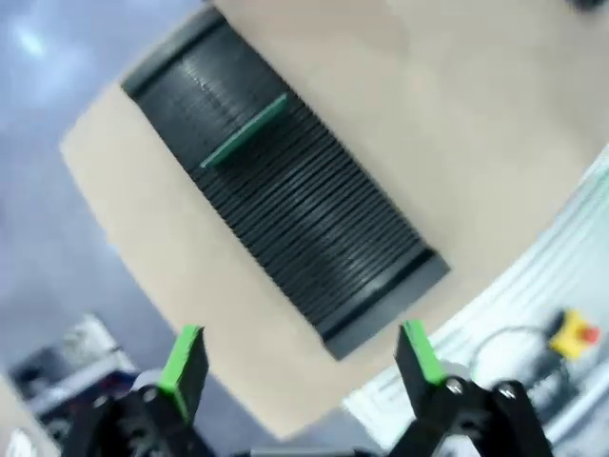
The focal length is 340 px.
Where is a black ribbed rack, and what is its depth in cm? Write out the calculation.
Pixel: (292, 194)
Opposite edges: (227, 224), (332, 136)
Size in the image = √((332 - 227)² + (224 - 136)²) = 137 px
True size ≈ 17.2 cm
Depth = focal length × true size / size in the image = 340 × 17.2 / 137 = 42.7 cm
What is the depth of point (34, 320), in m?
1.441
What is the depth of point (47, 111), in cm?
139.8
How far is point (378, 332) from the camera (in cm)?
42.9
